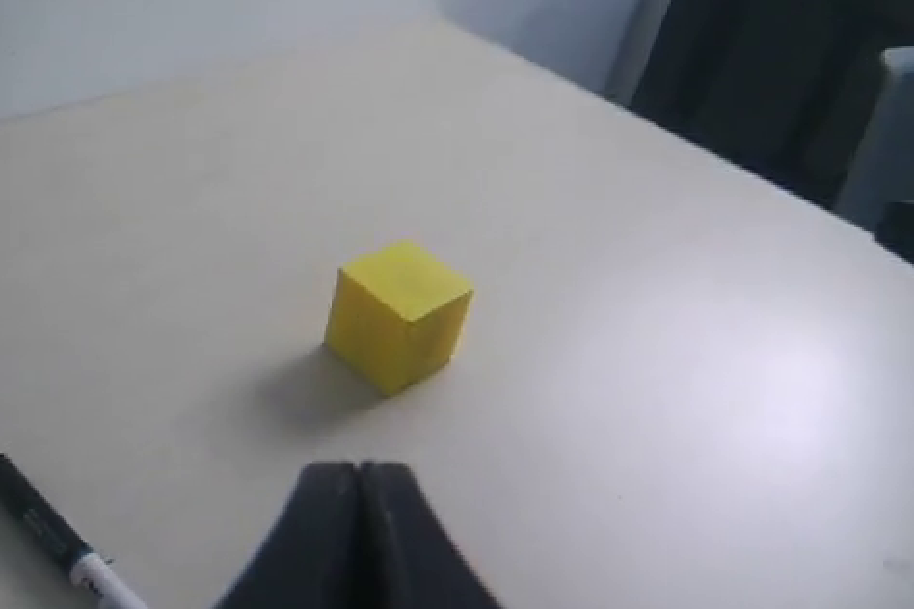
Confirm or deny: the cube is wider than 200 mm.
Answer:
No
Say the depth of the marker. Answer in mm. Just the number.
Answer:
428
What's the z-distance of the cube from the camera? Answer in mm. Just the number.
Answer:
534
